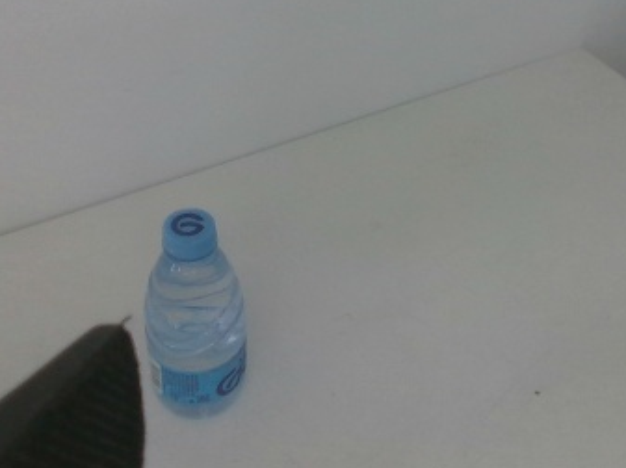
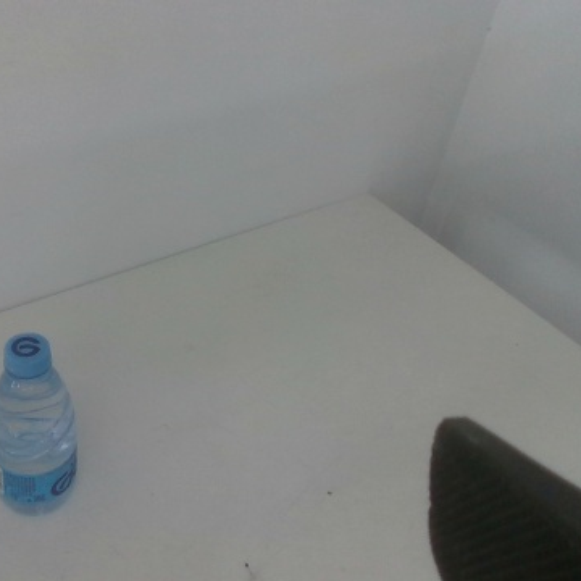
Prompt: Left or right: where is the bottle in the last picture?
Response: left

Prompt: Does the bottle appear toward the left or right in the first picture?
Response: left

